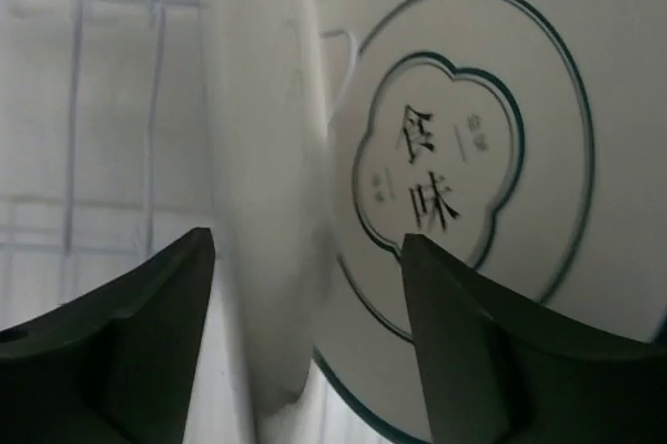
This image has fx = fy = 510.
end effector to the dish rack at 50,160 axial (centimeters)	7.6
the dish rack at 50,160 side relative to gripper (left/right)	left
